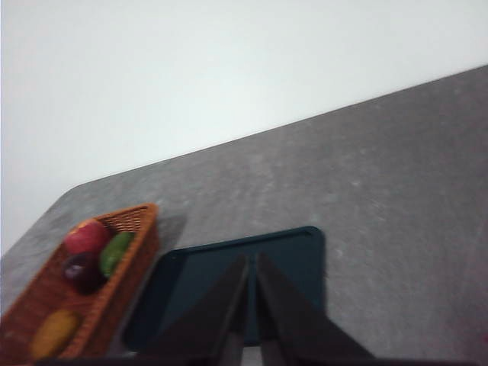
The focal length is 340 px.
[request] Forward distance along the gripper's pointing direction, fingertips to the dark teal tray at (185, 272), in centimeters? No need to be exact.
[reply] 32cm
[request] The dark teal tray right of the gripper?
[reply] no
[request] Hand frame: the dark teal tray's up/down offset from the tool axis, in centimeters? No need to be exact.
[reply] down by 23cm
